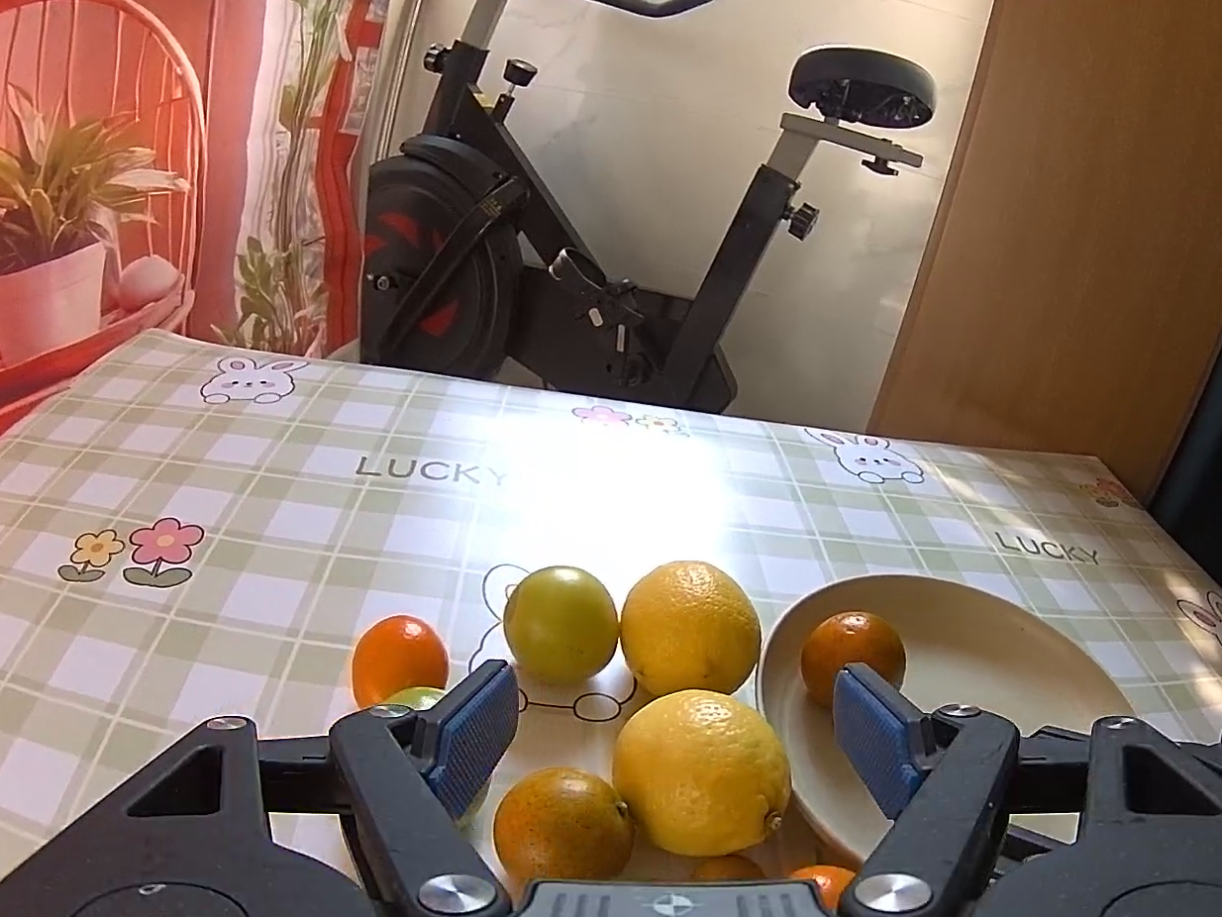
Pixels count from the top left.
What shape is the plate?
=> The plate is round.
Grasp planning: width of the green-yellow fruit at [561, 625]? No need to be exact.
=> Something like 0.04 metres.
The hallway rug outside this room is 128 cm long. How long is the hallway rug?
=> 128 cm
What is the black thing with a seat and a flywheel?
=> It is an exercise bike.
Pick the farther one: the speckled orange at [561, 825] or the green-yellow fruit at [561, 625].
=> The green-yellow fruit is farther.
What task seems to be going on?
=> The gripper seems to be moving fruit to or from a plate.
